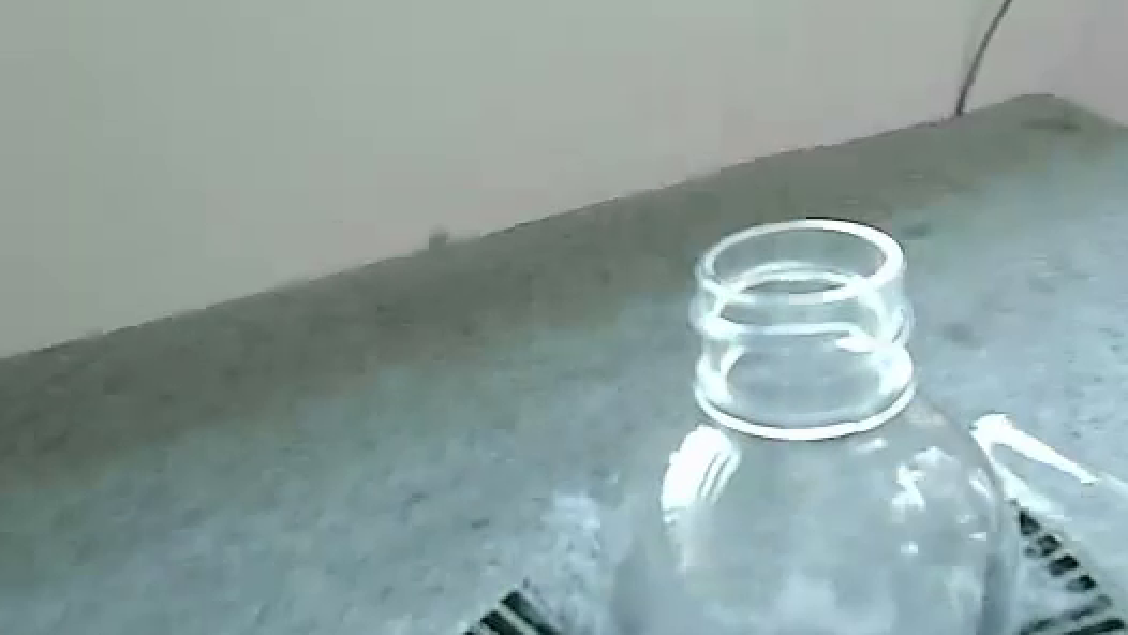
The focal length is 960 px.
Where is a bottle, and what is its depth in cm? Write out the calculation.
Position in the image: (818, 582)
Opposite edges: (633, 564), (1015, 564)
Size in the image = 1015 − 633 = 382 px
True size ≈ 4.3 cm
Distance = focal length × true size / size in the image = 960 × 4.3 / 382 = 10.8 cm
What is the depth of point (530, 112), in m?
0.498
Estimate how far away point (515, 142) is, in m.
0.500
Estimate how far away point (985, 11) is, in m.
0.657
